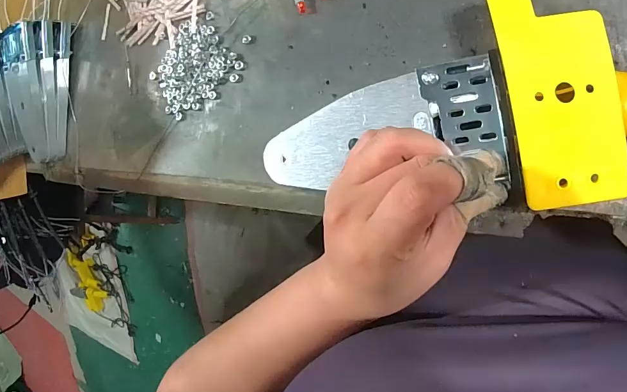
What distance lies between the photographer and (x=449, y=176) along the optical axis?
0.497 feet

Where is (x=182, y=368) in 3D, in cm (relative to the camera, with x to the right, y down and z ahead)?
(-11.9, 14.8, 30.6)

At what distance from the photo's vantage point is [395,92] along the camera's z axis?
0.22 m

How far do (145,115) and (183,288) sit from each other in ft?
4.25

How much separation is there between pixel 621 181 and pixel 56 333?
2880mm

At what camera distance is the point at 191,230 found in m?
1.38

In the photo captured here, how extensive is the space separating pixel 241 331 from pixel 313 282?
86 millimetres

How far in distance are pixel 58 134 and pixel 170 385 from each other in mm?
298

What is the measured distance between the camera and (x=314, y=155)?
0.25 meters

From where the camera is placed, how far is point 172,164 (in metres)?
0.33

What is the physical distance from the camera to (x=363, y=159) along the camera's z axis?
191 millimetres

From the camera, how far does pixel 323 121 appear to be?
24.4 centimetres

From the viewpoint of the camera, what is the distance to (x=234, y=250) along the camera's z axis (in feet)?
4.37

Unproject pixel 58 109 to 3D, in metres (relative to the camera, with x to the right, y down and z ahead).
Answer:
(-0.297, -0.096, 0.374)

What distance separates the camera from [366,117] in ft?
0.76

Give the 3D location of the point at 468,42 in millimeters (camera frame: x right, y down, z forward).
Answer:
(92, -95, 215)

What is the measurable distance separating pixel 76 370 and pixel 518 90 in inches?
111.67
